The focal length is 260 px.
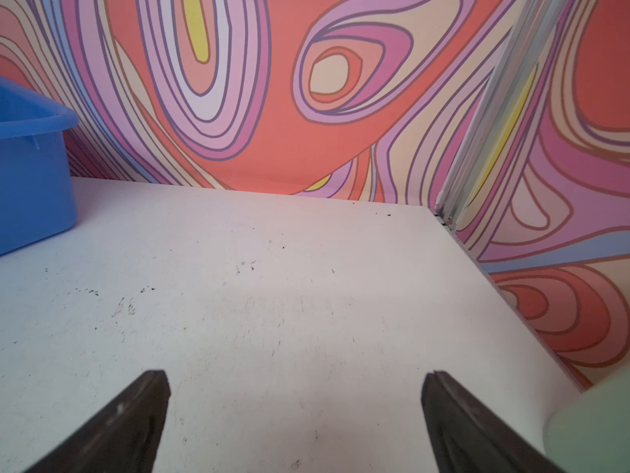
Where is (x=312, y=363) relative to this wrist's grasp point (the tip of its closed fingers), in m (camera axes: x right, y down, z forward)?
(0.002, 0.053, 0.137)

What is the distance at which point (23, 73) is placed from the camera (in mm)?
377

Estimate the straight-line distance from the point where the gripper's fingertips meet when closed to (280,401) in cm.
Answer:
13.0

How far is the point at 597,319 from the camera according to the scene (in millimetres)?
288

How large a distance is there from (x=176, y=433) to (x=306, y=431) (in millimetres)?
89

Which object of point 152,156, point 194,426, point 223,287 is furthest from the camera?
point 152,156

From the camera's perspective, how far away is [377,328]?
27.3 cm

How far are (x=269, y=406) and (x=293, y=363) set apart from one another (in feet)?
0.126

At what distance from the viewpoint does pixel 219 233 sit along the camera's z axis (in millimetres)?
359

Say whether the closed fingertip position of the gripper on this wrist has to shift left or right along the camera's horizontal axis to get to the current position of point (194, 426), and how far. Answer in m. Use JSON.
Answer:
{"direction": "left", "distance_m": 0.080}

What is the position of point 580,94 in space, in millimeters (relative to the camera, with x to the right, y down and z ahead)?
(302, -151, 320)

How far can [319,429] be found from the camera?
0.634ft

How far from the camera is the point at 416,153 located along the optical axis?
488 mm

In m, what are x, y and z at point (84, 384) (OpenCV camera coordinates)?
(-0.174, 0.104, 0.189)

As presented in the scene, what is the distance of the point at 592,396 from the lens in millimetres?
190

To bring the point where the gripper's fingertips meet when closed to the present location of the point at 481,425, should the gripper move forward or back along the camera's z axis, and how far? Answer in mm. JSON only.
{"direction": "back", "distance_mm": 26}

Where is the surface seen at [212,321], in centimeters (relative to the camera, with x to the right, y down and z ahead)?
(-10.0, 7.6, 25.0)

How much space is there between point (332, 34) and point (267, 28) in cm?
9.4

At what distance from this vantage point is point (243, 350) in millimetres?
231

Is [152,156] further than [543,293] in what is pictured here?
Yes

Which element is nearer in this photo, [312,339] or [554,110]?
[312,339]

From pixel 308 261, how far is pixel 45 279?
28.1cm

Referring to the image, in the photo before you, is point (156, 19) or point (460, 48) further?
point (460, 48)

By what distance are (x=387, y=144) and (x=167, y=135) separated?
38.3 cm

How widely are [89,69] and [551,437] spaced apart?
0.667 m

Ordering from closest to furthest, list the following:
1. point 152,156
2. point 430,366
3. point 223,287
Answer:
point 430,366, point 223,287, point 152,156

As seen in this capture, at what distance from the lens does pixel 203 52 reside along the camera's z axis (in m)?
0.387
